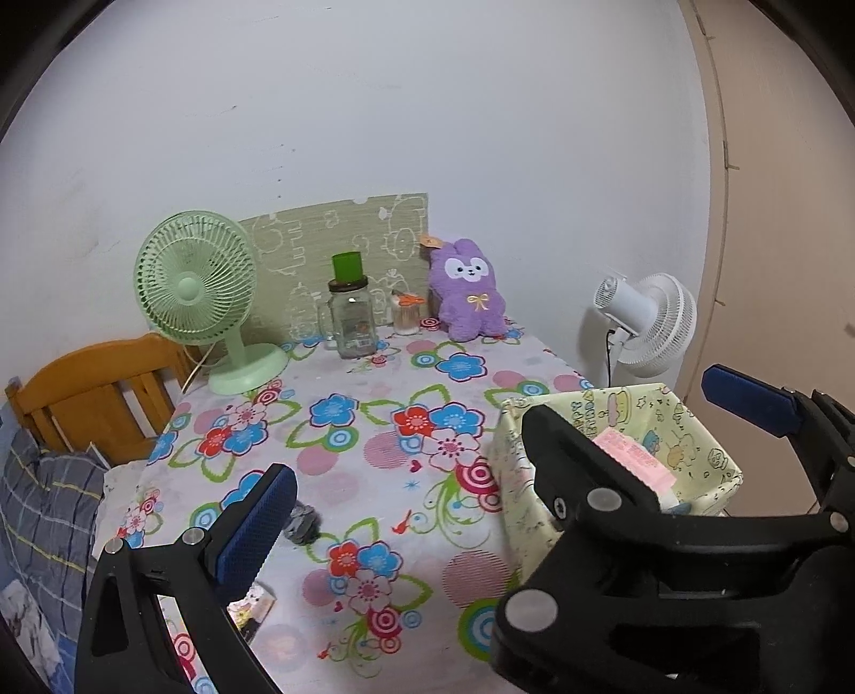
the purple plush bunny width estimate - 0.137 meters
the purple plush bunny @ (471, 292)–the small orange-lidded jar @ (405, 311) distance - 0.134 meters
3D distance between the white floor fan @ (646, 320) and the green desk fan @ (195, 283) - 0.921 meters
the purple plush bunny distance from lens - 0.610 meters
